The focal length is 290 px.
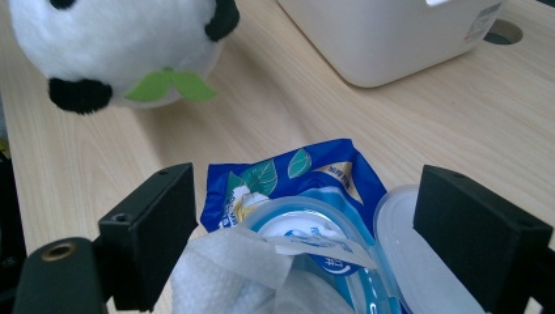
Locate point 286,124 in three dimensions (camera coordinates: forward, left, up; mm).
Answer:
(278, -8, 31)

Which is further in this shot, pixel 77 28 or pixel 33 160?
pixel 33 160

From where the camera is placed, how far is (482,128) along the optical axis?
25.7cm

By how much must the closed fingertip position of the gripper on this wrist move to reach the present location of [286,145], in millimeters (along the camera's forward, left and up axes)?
(152, 1, 17)

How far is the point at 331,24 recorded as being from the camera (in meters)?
0.269

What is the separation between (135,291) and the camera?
66mm

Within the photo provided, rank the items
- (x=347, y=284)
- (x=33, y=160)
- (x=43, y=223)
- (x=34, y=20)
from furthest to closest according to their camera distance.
(x=33, y=160) > (x=43, y=223) > (x=34, y=20) > (x=347, y=284)

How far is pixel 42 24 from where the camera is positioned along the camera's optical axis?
163 millimetres

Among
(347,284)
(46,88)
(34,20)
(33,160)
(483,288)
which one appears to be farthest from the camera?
(46,88)

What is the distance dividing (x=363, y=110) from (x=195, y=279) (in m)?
0.217

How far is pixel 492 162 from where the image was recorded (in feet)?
0.779

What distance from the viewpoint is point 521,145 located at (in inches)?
9.62

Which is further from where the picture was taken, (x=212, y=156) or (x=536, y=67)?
(x=536, y=67)

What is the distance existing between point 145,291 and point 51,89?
170 millimetres

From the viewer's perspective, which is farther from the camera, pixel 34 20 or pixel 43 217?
pixel 43 217

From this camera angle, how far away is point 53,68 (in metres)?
0.170

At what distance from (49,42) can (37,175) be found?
0.167 meters

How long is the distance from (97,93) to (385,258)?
198mm

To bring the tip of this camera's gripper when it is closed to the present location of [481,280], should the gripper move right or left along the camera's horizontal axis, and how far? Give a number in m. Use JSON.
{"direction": "right", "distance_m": 0.043}

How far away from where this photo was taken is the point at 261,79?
316 mm

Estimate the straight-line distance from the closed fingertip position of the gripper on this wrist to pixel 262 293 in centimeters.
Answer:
6.2

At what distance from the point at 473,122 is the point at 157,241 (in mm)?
288

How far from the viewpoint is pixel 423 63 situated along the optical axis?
0.280 m

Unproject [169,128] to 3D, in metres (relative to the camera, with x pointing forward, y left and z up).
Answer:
(0.288, 0.109, 0.028)

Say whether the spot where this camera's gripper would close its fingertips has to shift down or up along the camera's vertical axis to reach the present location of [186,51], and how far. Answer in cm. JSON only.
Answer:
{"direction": "up", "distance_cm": 7.5}

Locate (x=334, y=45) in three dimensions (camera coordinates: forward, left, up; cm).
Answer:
(28.1, -5.6, 11.1)

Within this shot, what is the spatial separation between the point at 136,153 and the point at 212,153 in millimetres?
76
